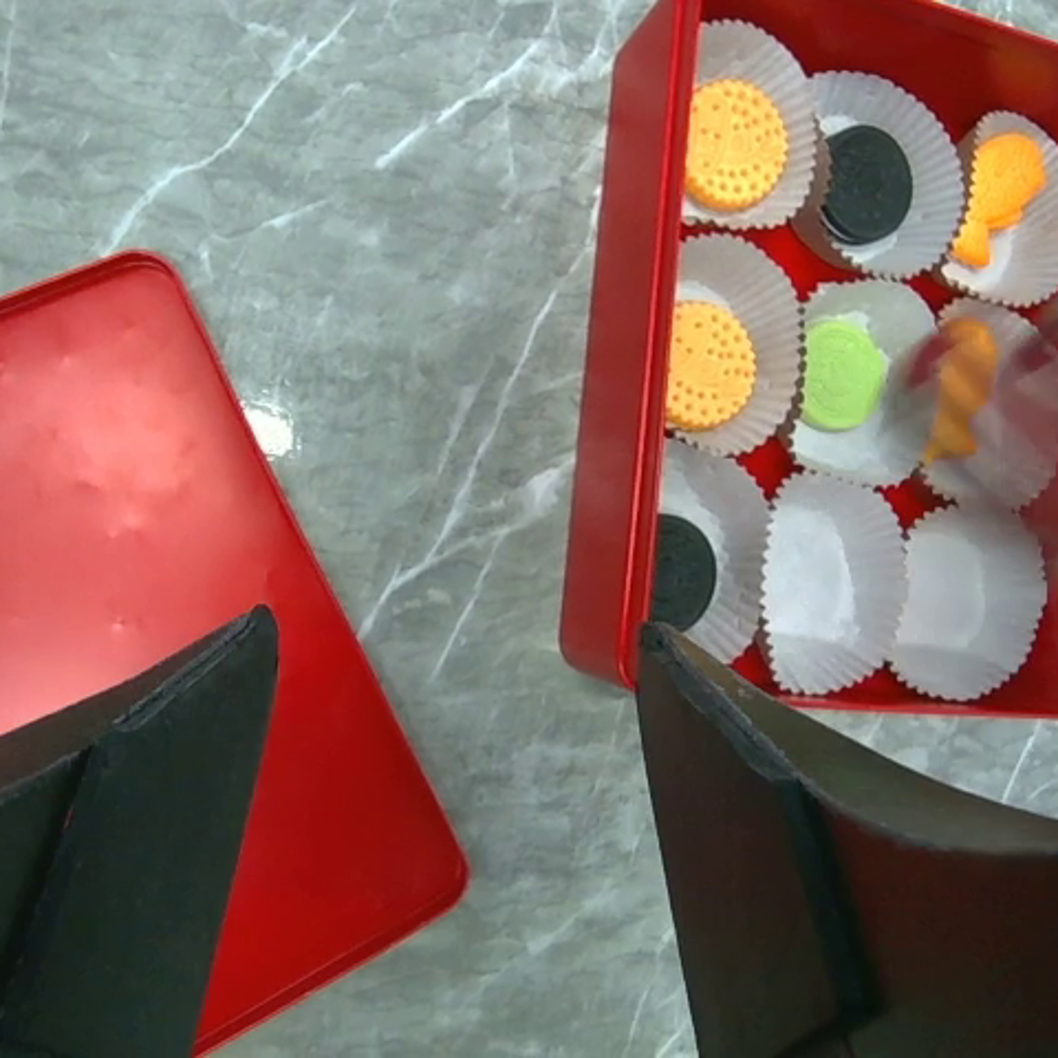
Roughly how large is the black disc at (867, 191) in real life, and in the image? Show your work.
True span ≈ 4.7 cm
Edge pixels: (867, 126), (867, 243)
Apparent span = 243 − 126 = 117 px
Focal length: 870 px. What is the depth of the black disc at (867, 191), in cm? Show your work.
Distance from the camera = focal length × true span / apparent span = 870 × 4.7 / 117 = 34.9 cm
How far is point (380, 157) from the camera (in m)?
0.307
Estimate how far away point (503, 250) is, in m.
0.320
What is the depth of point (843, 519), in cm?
34.8
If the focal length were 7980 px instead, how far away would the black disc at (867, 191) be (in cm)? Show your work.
Distance from the camera = focal length × true span / apparent span = 7980 × 4.7 / 117 = 320.6 cm
